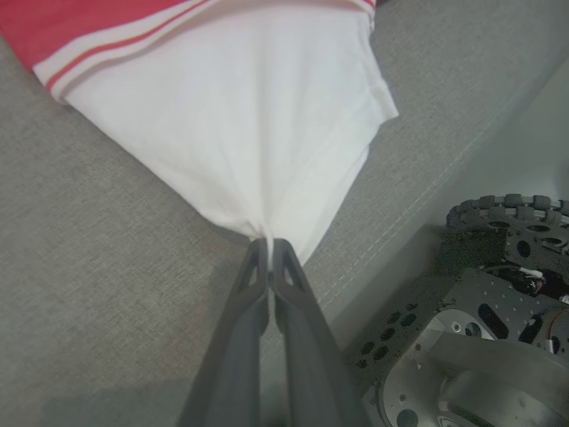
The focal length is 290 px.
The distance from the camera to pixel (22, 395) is 9.9 centimeters.
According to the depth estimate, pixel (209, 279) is 13.1 centimeters from the camera.
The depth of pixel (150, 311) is 12.0 centimeters.
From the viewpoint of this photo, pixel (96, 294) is 11.4 centimeters away.
